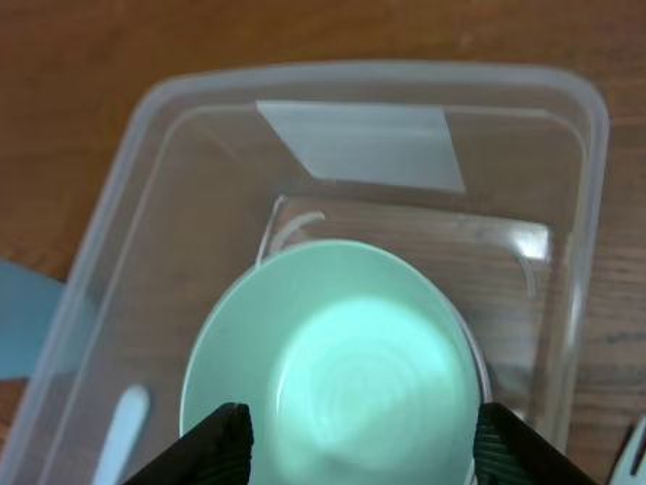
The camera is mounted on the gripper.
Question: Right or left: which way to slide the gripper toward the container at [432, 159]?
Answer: Right.

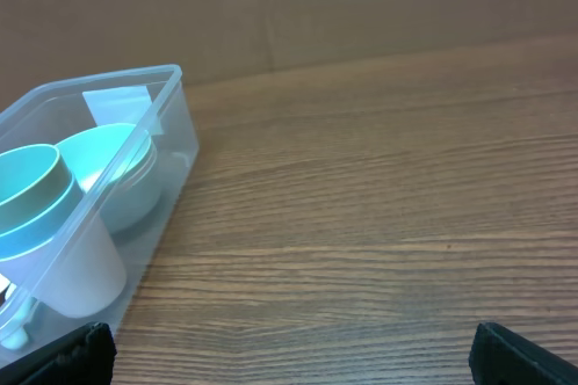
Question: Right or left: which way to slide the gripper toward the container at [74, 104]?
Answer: Left.

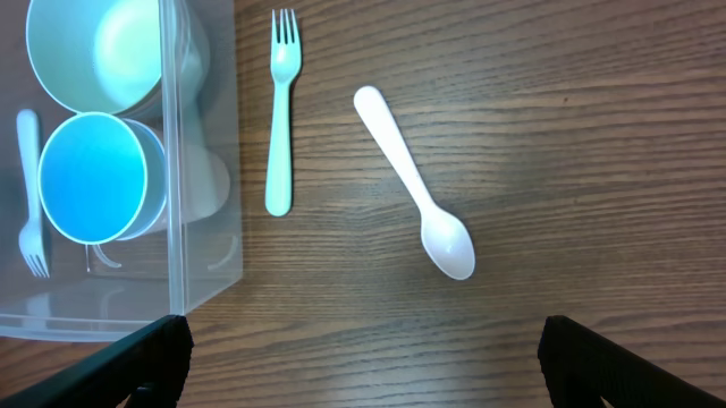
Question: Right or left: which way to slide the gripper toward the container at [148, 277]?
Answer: Left.

